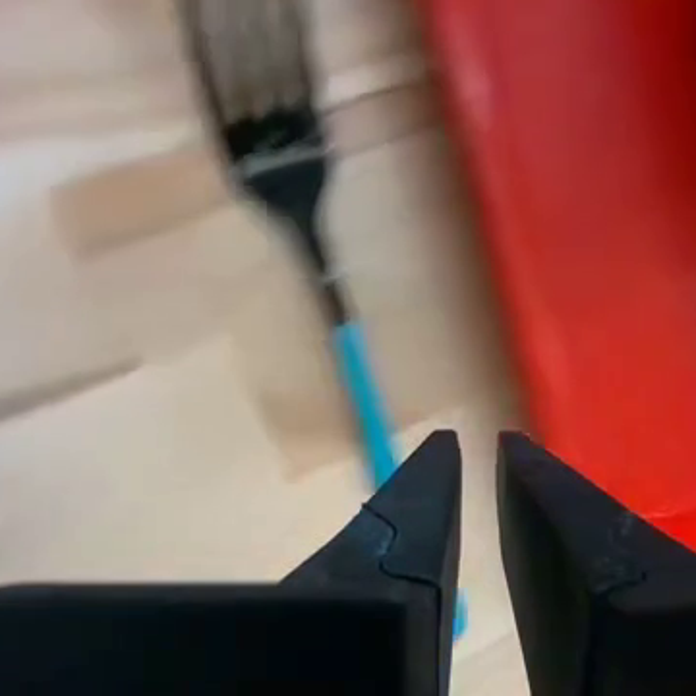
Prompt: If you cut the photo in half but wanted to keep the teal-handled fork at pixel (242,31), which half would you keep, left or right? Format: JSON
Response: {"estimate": "left"}

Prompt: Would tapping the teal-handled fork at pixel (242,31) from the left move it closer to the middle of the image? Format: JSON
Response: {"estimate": "yes"}

